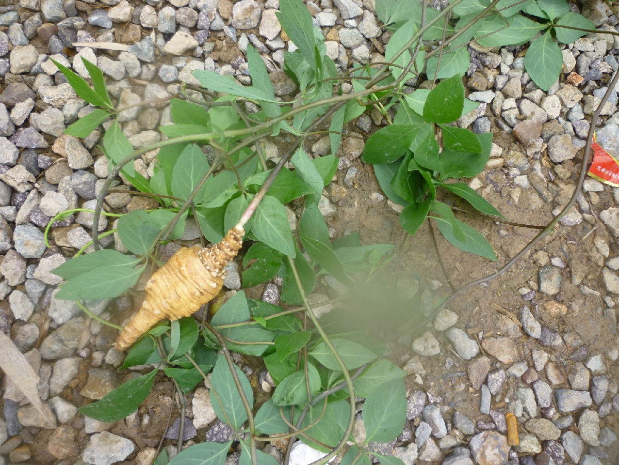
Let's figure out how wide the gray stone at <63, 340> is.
2.5 cm
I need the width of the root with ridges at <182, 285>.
4.3 cm
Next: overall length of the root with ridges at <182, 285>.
13.6 cm
